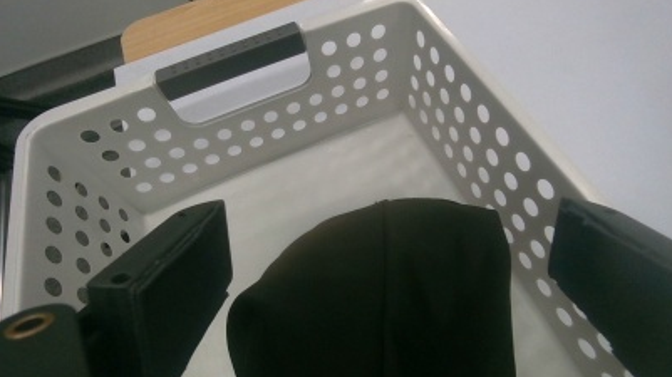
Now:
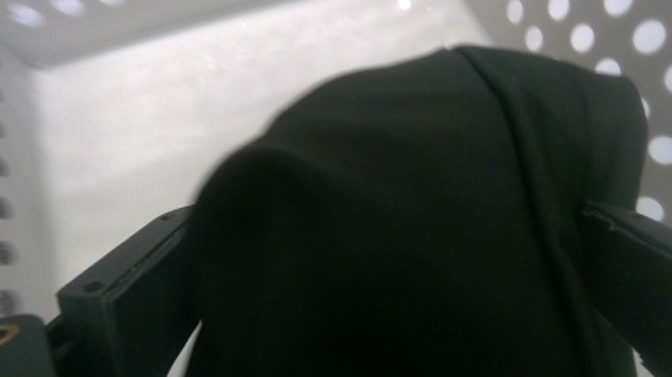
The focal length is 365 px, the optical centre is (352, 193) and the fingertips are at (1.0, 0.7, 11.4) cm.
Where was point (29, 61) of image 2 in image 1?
[142, 211]
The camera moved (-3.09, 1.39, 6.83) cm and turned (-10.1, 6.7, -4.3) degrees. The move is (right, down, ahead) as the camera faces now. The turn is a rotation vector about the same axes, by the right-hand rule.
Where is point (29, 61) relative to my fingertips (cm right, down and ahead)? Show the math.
In image 1: (142, 211)
Lens distortion: small
With the camera's turn undone = (142, 211) rotated by (10.1, -6.7, 4.3) degrees = (80, 126)
Shift in y = 126 - 61 = 65 px
Pixels from centre = 126 - 193 = -67 px
Depth = (focal length * move down - pixels from centre * move ahead) / shift = (365 * 1.39 - (-67) * 6.83) / 65 = (507.35 - (-457.61)) / 65 = 964.96 / 65 = 14.8 cm
Right of the camera = (x - centre x) * depth / focal length = (29 - 352) * 14.8 / 365 = -13.1 cm
Down from the camera = (y - centre y) * depth / focal length = (61 - 193) * 14.8 / 365 = -5.4 cm
From the fingertips = (right, down, depth) - fingertips = (-13.1, -5.4, 14.8) - (1.0, 0.7, 11.4) = (-14.1, -6.1, 3.4) cm
Between the fingers? no
